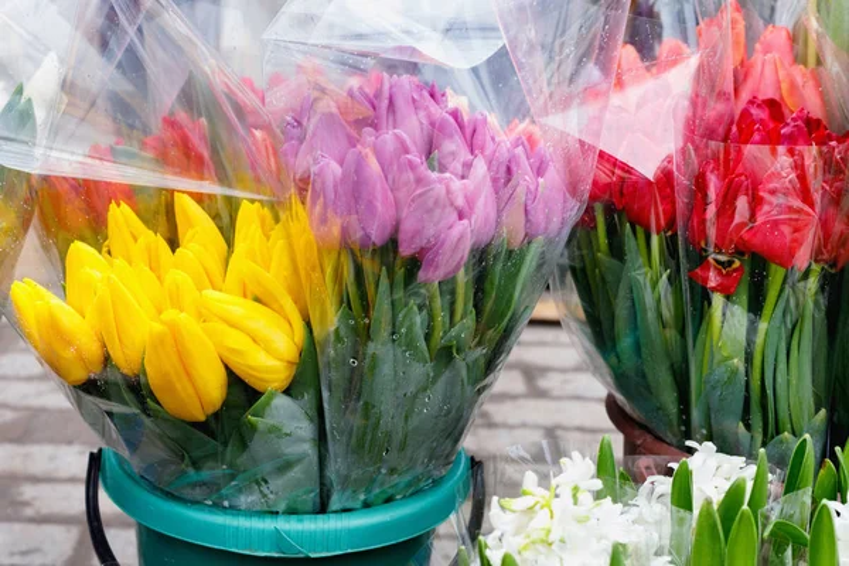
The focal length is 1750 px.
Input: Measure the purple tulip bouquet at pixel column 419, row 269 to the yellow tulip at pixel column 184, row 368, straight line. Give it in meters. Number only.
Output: 0.18
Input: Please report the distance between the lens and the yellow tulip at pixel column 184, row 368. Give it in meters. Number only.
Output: 1.25
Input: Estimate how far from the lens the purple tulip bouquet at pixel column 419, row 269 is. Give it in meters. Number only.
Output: 1.24
